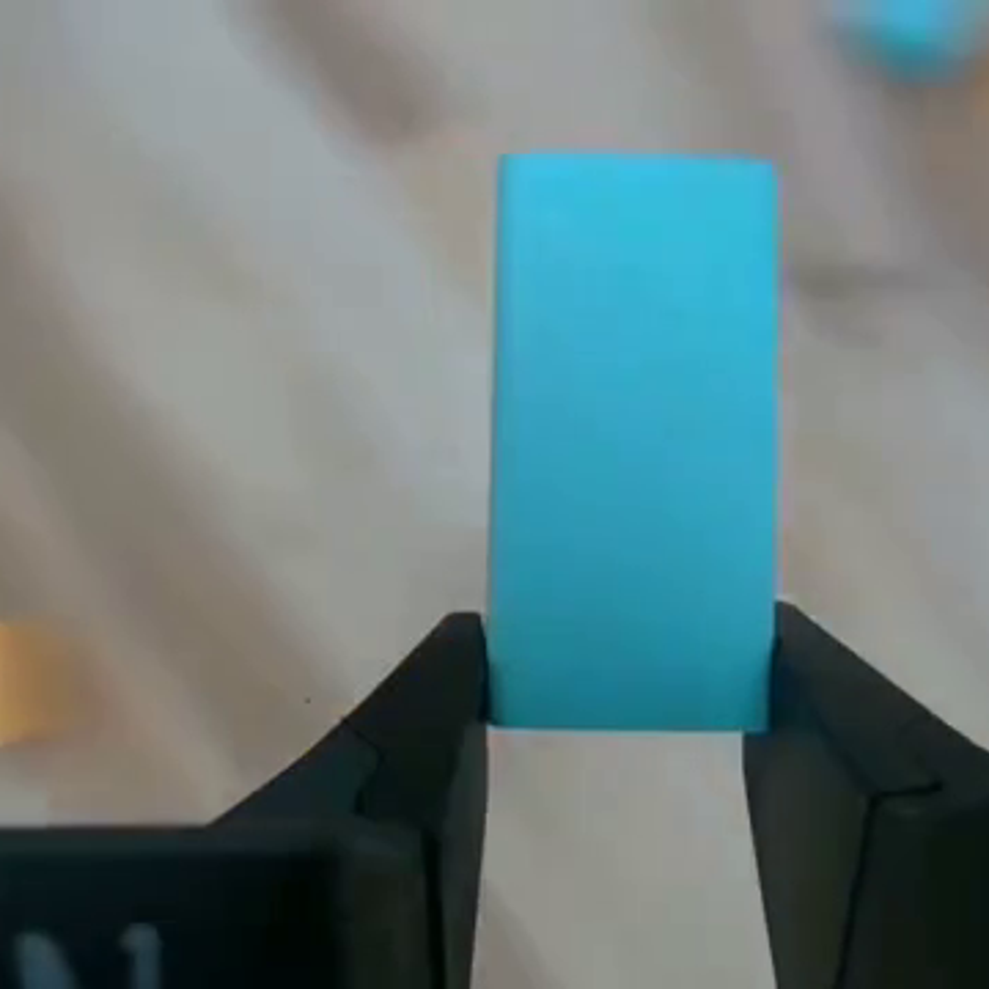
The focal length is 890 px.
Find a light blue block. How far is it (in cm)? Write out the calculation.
Location: (635, 399)
Endpoints: (628, 729), (643, 158)
Apparent size = sqrt((643 - 628)^2 + (729 - 158)^2) = 571 px
True size: about 5.7 cm
Distance from the camera = focal length * true size / apparent size = 890 * 5.7 / 571 = 8.9 cm
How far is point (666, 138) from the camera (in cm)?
26.6
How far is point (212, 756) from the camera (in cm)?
24.0
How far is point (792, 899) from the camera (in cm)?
7.1
